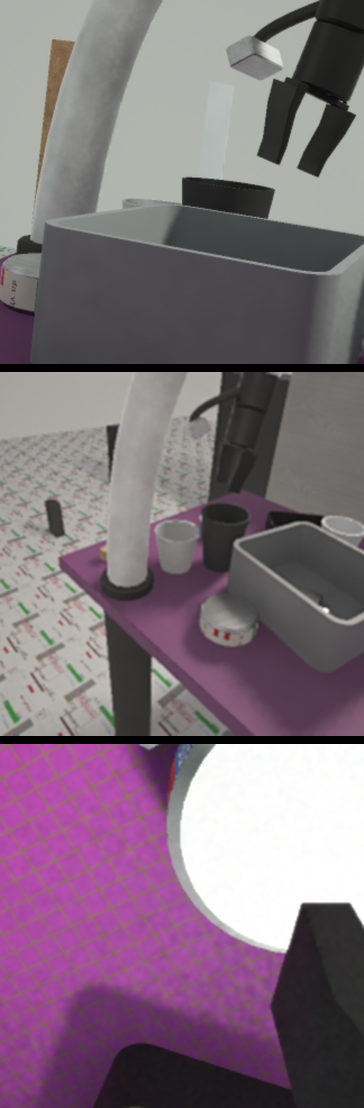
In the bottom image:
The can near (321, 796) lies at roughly 0.197 m from the camera.
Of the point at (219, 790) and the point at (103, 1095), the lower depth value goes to the point at (219, 790).
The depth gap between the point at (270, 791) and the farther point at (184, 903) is 0.057 m.
